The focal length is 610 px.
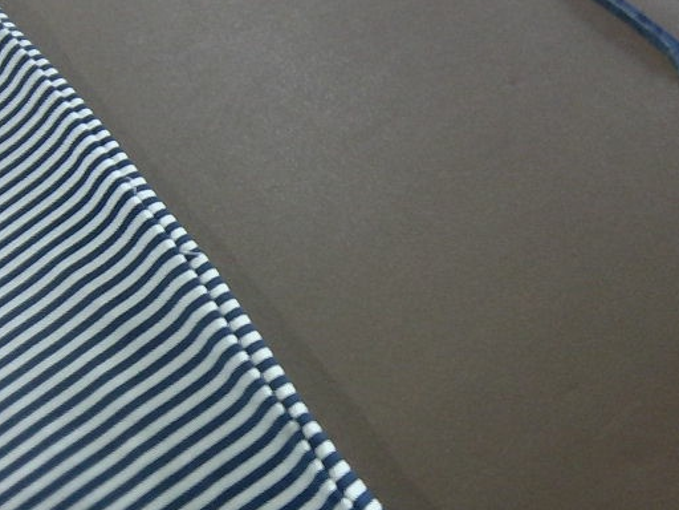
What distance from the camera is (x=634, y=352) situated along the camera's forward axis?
168 millimetres

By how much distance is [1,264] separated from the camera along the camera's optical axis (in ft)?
0.677

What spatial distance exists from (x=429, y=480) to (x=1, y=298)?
147mm

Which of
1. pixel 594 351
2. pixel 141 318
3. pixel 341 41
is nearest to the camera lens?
pixel 594 351

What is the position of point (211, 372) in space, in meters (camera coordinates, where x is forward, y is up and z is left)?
(0.180, -0.034, 0.037)

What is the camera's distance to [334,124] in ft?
0.683

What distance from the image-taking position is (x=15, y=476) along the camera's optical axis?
0.181m

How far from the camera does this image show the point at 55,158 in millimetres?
216

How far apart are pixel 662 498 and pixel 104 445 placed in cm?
15.3

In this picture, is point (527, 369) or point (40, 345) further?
point (40, 345)

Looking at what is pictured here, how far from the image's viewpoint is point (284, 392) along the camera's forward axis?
6.84 inches

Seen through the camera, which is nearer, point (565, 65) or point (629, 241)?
point (629, 241)

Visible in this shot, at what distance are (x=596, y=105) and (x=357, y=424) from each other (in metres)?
0.124

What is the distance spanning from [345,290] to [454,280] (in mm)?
33

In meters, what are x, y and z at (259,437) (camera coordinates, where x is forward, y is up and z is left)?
(0.171, -0.051, 0.022)

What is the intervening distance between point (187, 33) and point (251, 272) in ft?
0.330

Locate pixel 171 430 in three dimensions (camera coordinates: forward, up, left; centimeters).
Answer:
(17.7, -5.1, 4.8)

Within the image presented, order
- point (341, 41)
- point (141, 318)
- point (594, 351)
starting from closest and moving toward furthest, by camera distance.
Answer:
1. point (594, 351)
2. point (141, 318)
3. point (341, 41)

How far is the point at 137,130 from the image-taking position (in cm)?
22.2

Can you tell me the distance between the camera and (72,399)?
186 millimetres

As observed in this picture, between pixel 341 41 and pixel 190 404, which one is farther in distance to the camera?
pixel 341 41

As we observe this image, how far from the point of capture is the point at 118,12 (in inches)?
9.52

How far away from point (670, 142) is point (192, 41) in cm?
16.9
